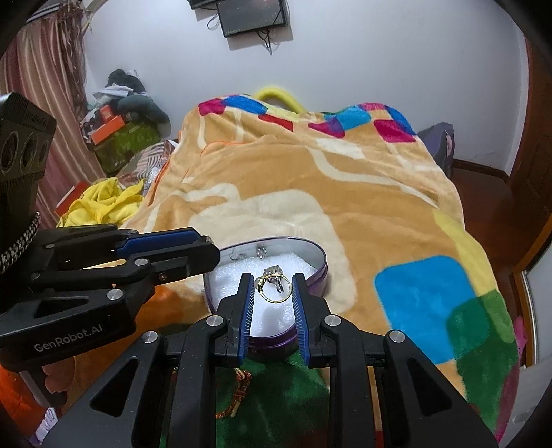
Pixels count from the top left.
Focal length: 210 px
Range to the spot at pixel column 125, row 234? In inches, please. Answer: 4.6 inches or so.
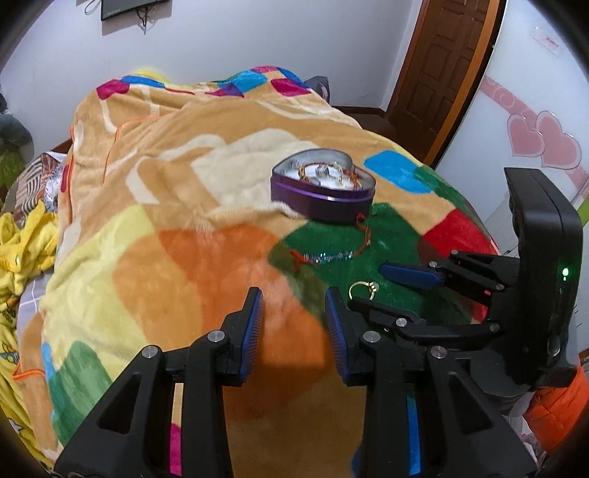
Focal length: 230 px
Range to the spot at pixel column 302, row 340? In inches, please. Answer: 5.0 inches or so.
